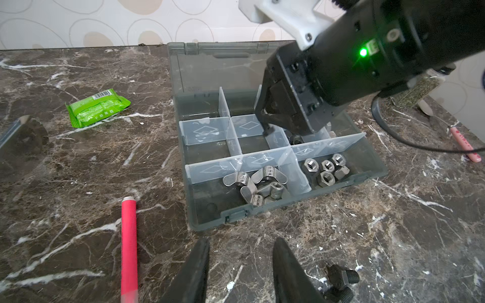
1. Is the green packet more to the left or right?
left
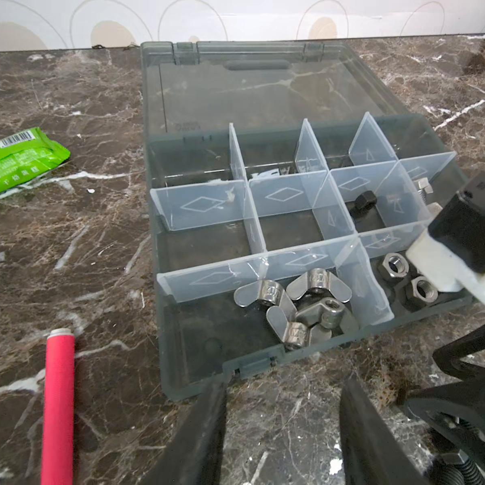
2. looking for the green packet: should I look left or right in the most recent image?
left
